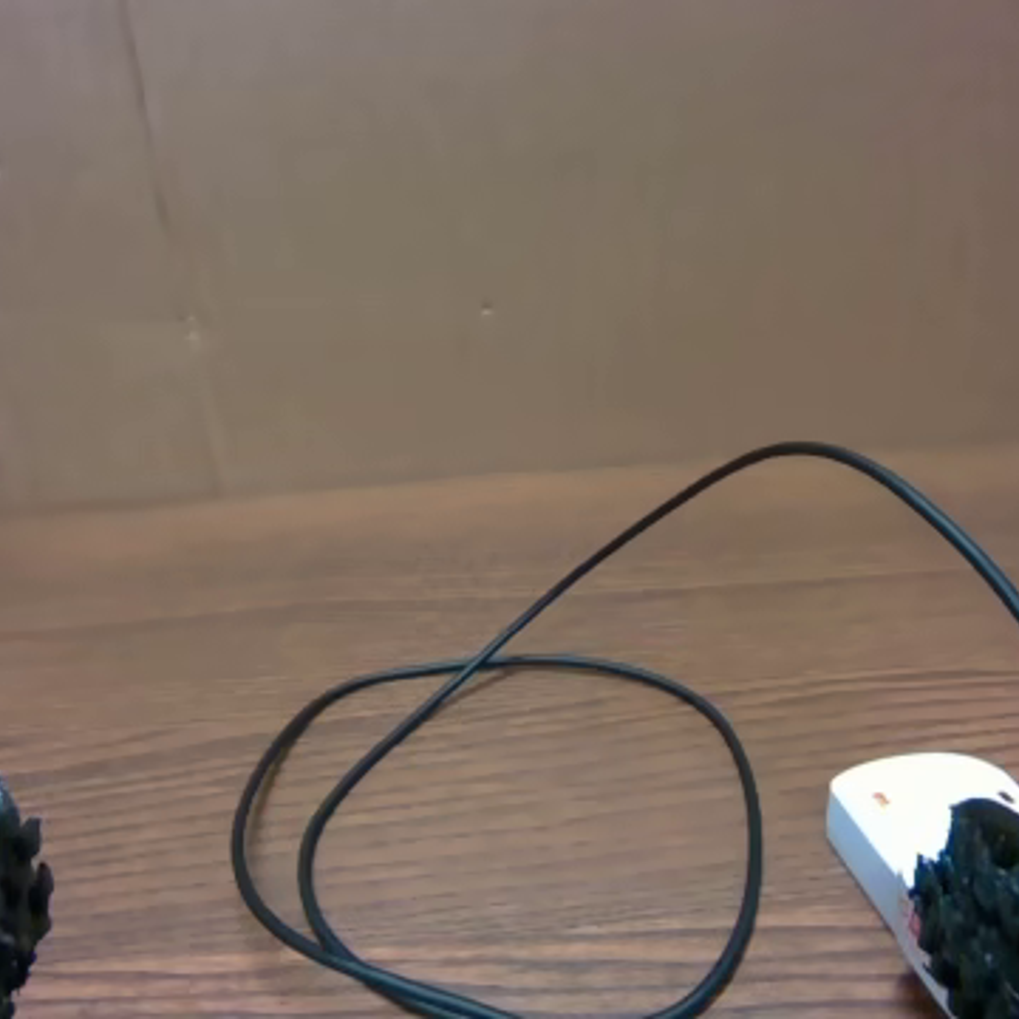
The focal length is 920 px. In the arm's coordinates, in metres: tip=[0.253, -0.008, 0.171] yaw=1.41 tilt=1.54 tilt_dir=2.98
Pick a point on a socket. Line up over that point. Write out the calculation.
Socket: at (904, 816)
Where the gripper would land: below the picture
Offset right in the picture: about 0.121 m
Offset up in the picture: about 0.151 m
Picture right, in the arm's axes = (cos(yaw), sin(yaw)) = (cos(1.41), sin(1.41)) = (0.160, 0.987)
Picture up, in the arm's axes = (-sin(yaw), cos(yaw)) = (-0.987, 0.160)
Move = offset right * picture right + offset up * picture up = 0.121 * (0.160, 0.987) + 0.151 * (-0.987, 0.160) = (-0.130, 0.144) m
Target = tip + move = (0.253, -0.008) + (-0.130, 0.144) = (0.123, 0.136) m
Length of the move = sqrt((-0.130)^2 + 0.144^2) = 0.194 m
Lined up already (within 0.02 m)? 0.194 >= 0.02, so no
